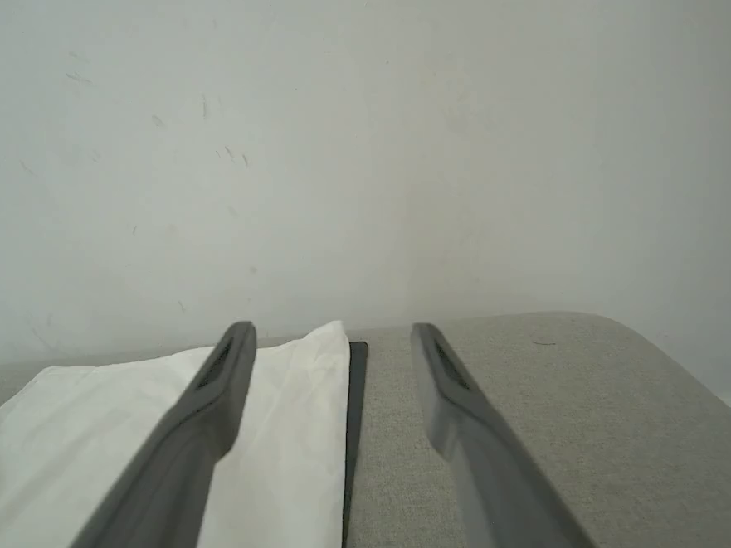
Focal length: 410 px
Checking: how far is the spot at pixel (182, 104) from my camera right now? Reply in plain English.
About 47.1 centimeters.

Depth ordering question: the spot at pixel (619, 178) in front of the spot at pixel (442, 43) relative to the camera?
No

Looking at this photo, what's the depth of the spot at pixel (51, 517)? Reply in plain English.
It's about 25.0 centimeters away.

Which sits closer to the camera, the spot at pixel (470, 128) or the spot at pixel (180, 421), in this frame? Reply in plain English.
I'd say the spot at pixel (180, 421).

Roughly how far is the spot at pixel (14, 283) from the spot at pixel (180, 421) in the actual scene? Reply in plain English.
About 70.6 centimeters apart.

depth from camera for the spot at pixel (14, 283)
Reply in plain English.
The depth is 57.3 centimeters.

